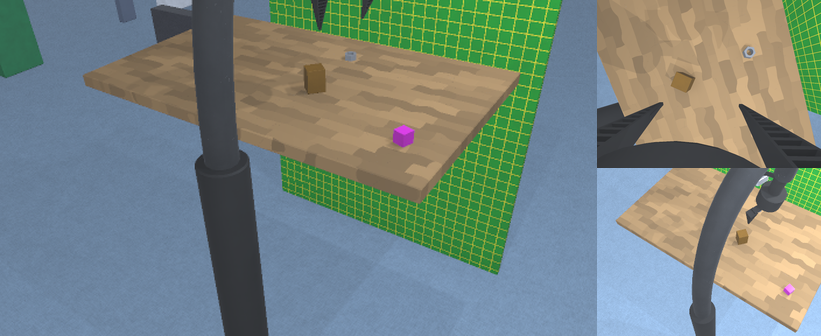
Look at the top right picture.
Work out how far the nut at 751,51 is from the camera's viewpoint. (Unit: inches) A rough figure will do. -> Approx. 10 in.
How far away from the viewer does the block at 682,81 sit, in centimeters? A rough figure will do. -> Approx. 21 cm.
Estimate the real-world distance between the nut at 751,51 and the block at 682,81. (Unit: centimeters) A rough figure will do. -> Approx. 19 cm.
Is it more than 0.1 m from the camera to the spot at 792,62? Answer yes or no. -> Yes.
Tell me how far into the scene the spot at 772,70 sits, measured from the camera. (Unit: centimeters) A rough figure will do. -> Approx. 26 cm.
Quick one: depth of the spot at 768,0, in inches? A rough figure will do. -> Approx. 9 in.
